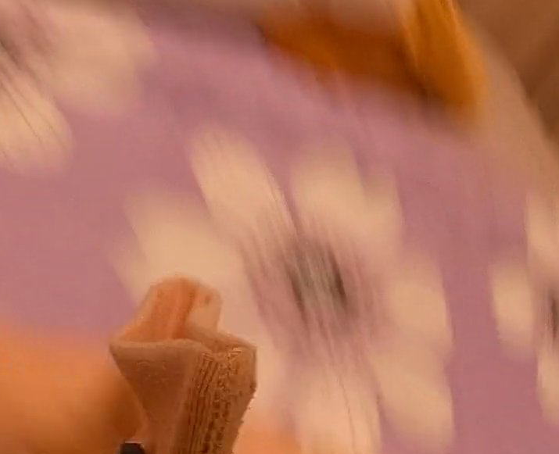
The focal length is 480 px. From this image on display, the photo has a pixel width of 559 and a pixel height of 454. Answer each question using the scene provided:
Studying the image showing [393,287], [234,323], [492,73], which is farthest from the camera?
[492,73]

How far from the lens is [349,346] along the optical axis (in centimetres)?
28.0

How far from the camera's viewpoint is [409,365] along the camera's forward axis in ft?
0.97

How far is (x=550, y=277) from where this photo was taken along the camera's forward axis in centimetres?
44.3

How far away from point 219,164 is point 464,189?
0.690ft

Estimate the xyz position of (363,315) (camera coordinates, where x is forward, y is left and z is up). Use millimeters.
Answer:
(305, -54, -54)

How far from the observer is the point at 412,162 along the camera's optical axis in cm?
38.7

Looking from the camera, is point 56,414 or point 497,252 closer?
point 56,414

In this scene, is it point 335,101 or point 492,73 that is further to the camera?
point 492,73

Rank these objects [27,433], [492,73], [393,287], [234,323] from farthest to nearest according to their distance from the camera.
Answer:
[492,73] → [393,287] → [234,323] → [27,433]

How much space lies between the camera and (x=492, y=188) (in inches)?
16.13

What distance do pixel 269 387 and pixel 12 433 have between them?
0.13m

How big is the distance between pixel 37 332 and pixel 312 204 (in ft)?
0.72

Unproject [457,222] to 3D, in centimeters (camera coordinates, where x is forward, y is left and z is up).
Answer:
(40.4, -15.5, 1.0)

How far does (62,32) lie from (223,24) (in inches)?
4.84

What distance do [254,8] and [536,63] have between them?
3.536ft

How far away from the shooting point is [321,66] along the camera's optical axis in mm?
382

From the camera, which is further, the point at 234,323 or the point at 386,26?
the point at 386,26

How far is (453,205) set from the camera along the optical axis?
1.312 ft

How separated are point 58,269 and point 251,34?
25.1cm

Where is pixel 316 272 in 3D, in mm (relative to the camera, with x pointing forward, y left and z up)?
(308, -23, -28)

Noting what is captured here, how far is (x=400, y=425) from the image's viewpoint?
26.0 centimetres

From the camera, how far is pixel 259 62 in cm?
36.2
